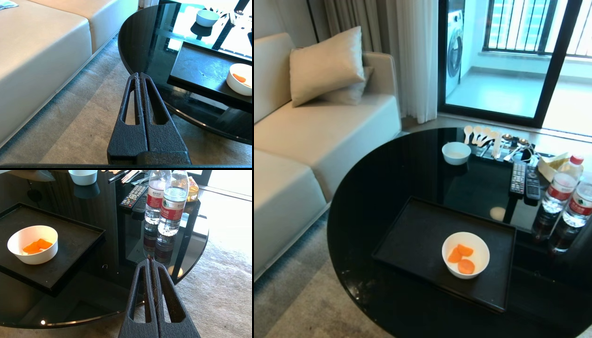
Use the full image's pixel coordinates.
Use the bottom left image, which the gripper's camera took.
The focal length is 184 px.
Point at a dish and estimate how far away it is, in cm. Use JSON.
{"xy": [32, 244], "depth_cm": 51.2}
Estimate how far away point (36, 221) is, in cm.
59.2
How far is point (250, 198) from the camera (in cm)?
166.4
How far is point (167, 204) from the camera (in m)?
0.497
